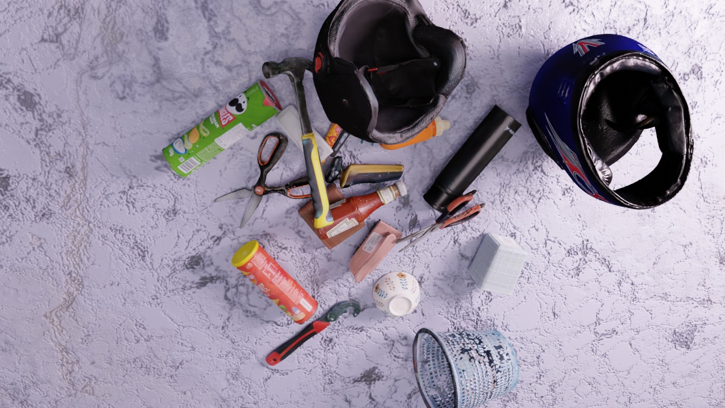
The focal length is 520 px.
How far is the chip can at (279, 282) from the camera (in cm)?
114.9
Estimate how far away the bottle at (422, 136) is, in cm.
104.4
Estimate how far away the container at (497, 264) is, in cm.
119.0
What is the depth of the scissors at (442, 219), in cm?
112.2
